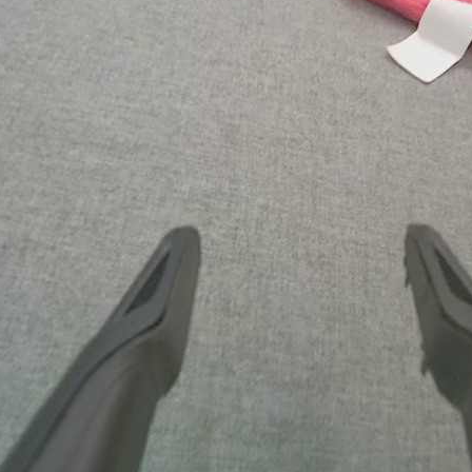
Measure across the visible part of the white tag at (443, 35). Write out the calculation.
Real size ≈ 2.5 cm
Edges: (423, 17), (463, 53)
Size in the image = √((463 - 423)² + (53 - 17)²) = 54 px
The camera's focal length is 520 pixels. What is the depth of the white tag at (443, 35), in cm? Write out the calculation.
Depth = focal length · real size / size in the image = 520 · 2.5 / 54 = 24.1 cm
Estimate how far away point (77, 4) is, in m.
0.192
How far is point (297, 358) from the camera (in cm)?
12.8
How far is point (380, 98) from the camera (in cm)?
20.2
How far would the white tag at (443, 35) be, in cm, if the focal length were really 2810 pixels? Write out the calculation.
Depth = focal length · real size / size in the image = 2810 · 2.5 / 54 = 130.1 cm
